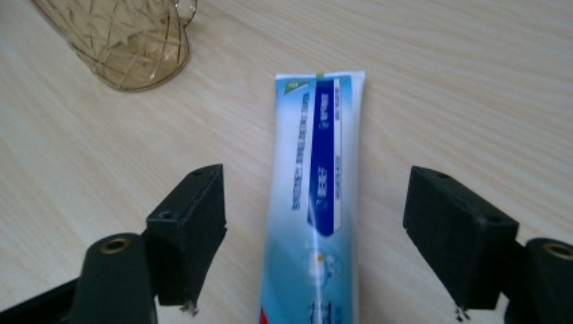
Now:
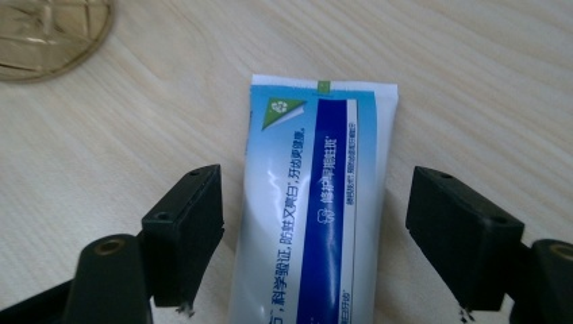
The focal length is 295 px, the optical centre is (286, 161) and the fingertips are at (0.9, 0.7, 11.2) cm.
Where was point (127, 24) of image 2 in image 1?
[197, 58]
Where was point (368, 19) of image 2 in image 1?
[345, 43]
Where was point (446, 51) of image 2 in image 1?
[396, 56]
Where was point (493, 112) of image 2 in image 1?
[430, 85]
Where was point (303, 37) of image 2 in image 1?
[305, 55]
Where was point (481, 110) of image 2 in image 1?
[422, 84]
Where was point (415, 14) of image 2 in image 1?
[374, 38]
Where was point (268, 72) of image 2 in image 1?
[285, 72]
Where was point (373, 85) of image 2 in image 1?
[350, 72]
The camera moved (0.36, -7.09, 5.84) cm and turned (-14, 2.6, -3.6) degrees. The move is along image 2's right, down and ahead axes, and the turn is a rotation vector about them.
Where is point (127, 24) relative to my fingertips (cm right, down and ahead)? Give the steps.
Same point in image 1: (197, 58)
Lens distortion: small
Corrected for the turn = (197, 58) rotated by (14, -2.6, 3.6) degrees = (179, -42)
Shift in y = -42 - 24 = -66 px
Pixels from centre = -42 - 161 = -203 px
Depth = (focal length × move down - pixels from centre × move ahead) / shift = (295 × (-7.09) - (-203) × 5.84) / (-66) = (-2091.55 - (-1185.52)) / (-66) = -906.03 / (-66) = 13.7 cm
Right of the camera = (x - centre x) × depth / focal length = (127 - 286) × 13.7 / 295 = -7.4 cm
Down from the camera = (y - centre y) × depth / focal length = (24 - 161) × 13.7 / 295 = -6.4 cm
Offset = (right, down, depth) - fingertips = (-7.4, -6.4, 13.7) - (0.9, 0.7, 11.2) = (-8.3, -7.1, 2.5) cm
Is that point where the fingertips would close? no
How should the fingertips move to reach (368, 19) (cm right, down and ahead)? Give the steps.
Same point in image 1: (345, 43)
Lens distortion: small
Corrected for the turn = (345, 43) rotated by (14, -2.6, 3.6) degrees = (349, -46)
Shift in y = -46 - 19 = -65 px
Pixels from centre = -46 - 161 = -207 px
Depth = (focal length × move down - pixels from centre × move ahead) / shift = (295 × (-7.09) - (-207) × 5.84) / (-65) = (-2091.55 - (-1208.88)) / (-65) = -882.67 / (-65) = 13.6 cm
Right of the camera = (x - centre x) × depth / focal length = (368 - 286) × 13.6 / 295 = 3.8 cm
Down from the camera = (y - centre y) × depth / focal length = (19 - 161) × 13.6 / 295 = -6.5 cm
Offset = (right, down, depth) - fingertips = (3.8, -6.5, 13.6) - (0.9, 0.7, 11.2) = (2.9, -7.2, 2.4) cm
Is that point where the fingertips would close? no
